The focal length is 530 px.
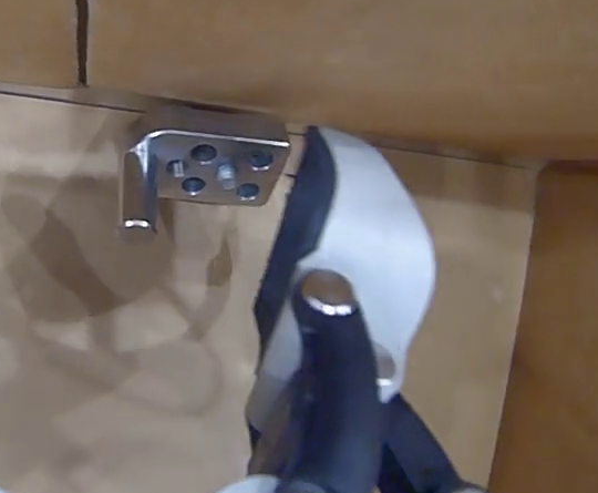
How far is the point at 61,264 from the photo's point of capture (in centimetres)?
14.2

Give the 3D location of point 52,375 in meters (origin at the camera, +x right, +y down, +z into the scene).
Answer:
(-0.070, 0.039, 0.146)

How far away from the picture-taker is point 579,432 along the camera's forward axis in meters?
0.19

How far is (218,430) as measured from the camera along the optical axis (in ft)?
0.55

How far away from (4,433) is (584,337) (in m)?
0.18

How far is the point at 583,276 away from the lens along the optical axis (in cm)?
19.1

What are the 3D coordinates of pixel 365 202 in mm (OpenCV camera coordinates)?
(11, -8, 102)

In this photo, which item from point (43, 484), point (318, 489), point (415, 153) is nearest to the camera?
point (318, 489)

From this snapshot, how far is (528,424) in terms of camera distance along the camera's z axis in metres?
0.21

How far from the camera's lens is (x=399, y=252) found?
0.322 feet

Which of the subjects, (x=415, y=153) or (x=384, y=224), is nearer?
(x=384, y=224)

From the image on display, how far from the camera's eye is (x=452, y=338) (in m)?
0.19

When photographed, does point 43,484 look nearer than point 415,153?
Yes

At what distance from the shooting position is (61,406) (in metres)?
0.15

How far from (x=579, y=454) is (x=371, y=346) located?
0.14 m

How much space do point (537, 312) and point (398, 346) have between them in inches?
4.93

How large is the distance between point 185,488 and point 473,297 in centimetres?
10.9

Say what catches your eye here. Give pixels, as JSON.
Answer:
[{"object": "small metal bracket", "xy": [207, 164]}]
